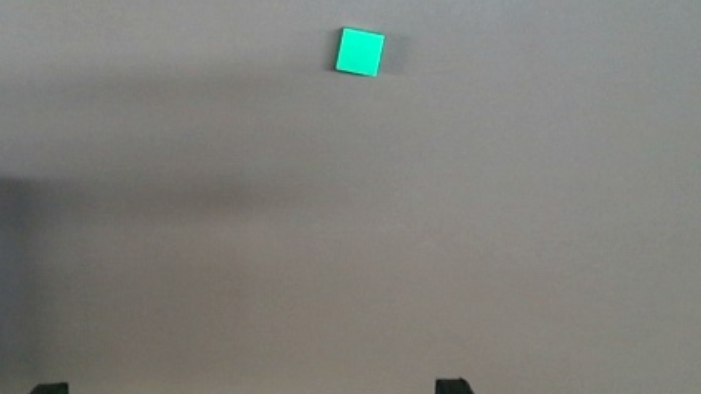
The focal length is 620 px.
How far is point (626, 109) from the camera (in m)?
0.550
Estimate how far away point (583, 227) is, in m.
0.582
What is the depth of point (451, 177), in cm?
57.7
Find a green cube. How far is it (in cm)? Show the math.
Location: (360, 53)
Edges: (356, 72), (364, 30)
Apparent span = √((364 - 356)² + (72 - 30)²) = 43 px
True span ≈ 3.6 cm
Depth = focal length × true span / apparent span = 620 × 3.6 / 43 = 51.9 cm
